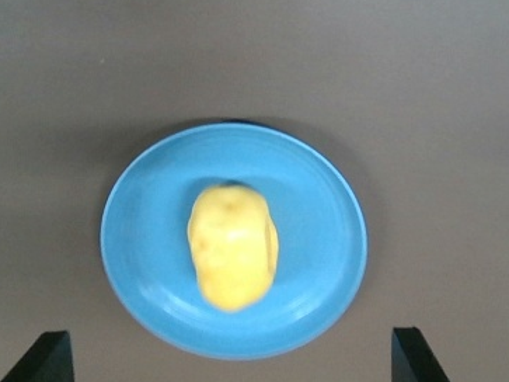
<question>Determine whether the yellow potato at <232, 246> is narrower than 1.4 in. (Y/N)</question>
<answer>N</answer>
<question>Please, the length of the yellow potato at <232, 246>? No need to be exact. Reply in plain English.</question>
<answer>I'd say 4 in.</answer>
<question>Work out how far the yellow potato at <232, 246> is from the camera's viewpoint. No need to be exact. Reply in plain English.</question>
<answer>Roughly 15 in from the viewpoint.</answer>
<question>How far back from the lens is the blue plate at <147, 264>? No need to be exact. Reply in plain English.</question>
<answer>Roughly 17 in from the viewpoint.</answer>
